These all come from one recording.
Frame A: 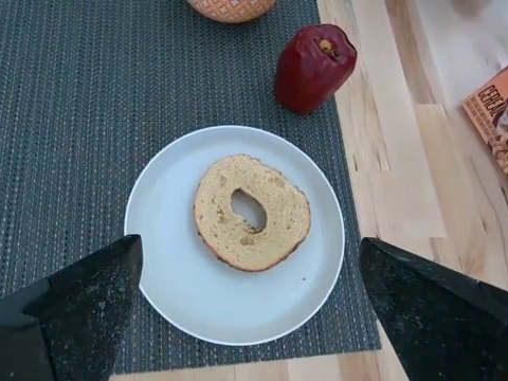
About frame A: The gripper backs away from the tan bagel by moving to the left.
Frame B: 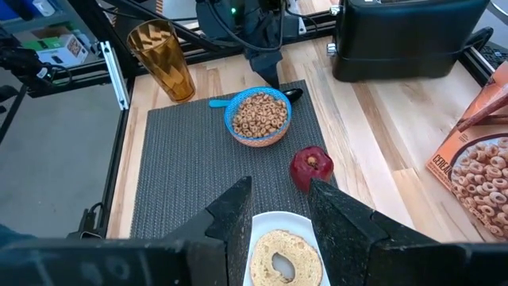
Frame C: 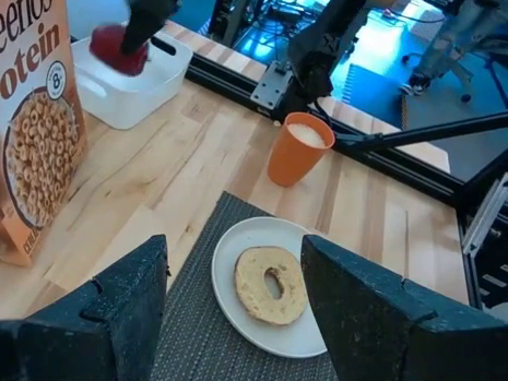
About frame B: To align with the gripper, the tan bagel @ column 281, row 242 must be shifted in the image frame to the left.
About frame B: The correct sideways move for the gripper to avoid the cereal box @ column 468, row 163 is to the left.
